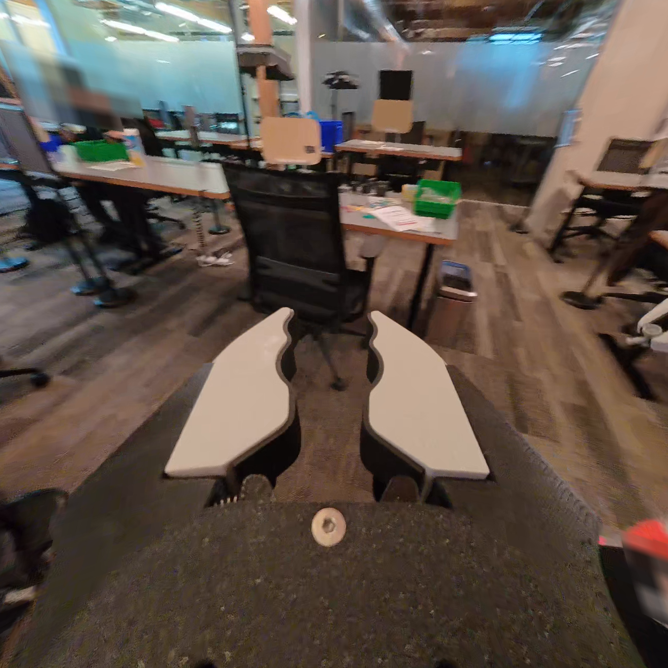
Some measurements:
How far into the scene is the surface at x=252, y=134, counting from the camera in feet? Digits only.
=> 14.0
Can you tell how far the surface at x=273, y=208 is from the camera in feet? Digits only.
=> 3.3
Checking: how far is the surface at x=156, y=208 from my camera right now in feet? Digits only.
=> 11.9
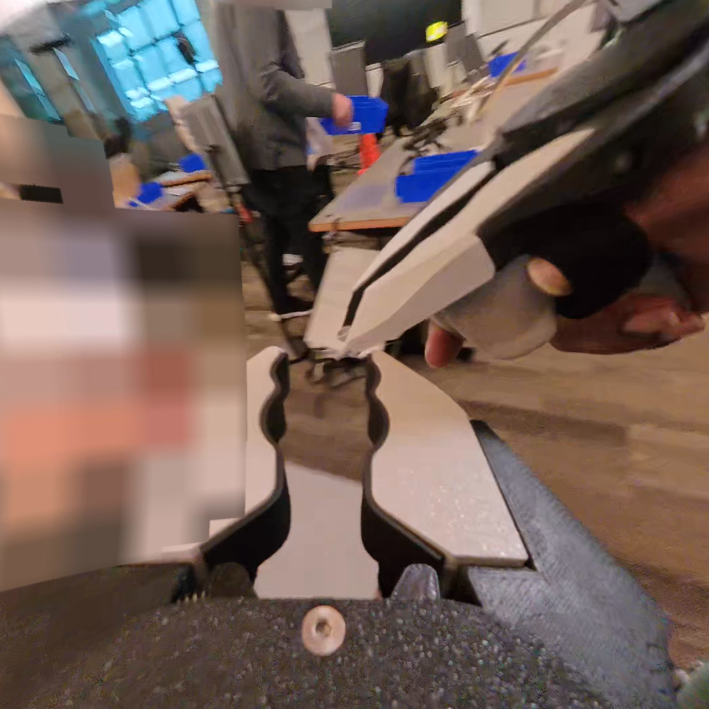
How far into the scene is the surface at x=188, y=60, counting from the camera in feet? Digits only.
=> 16.9
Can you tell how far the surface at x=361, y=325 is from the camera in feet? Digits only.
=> 0.4
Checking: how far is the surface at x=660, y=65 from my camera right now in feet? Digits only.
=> 0.3
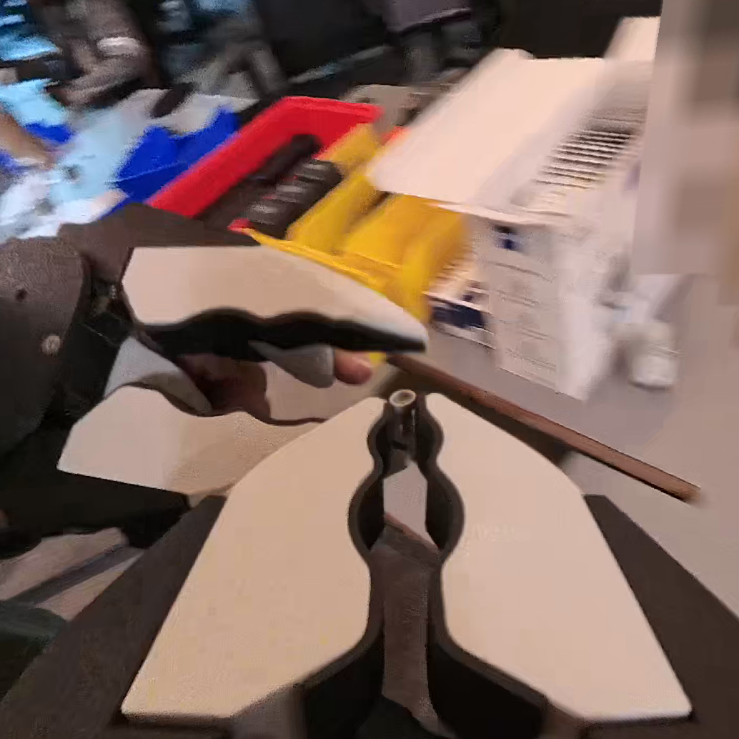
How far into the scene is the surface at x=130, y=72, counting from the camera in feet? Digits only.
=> 7.9
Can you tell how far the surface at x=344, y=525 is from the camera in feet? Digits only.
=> 0.3
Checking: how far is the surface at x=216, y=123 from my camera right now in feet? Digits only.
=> 4.8
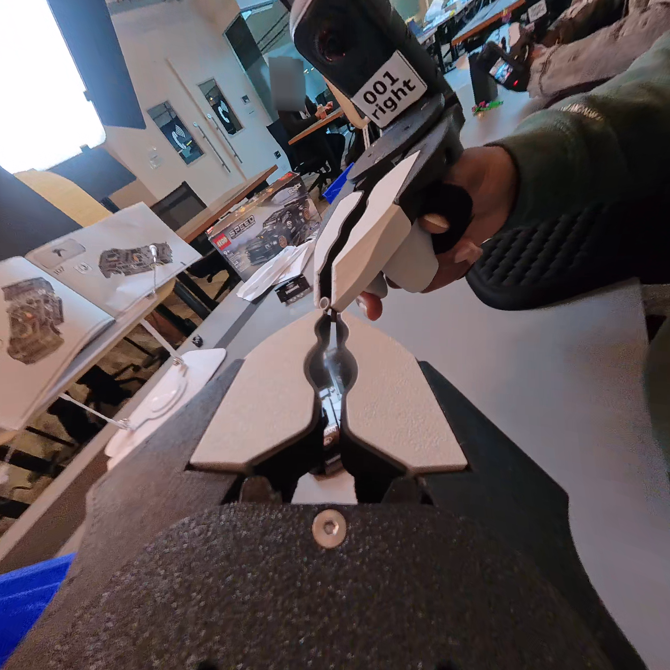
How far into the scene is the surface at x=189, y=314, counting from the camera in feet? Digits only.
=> 9.9
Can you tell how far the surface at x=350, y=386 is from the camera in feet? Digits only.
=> 0.3
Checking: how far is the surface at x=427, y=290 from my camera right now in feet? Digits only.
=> 0.7
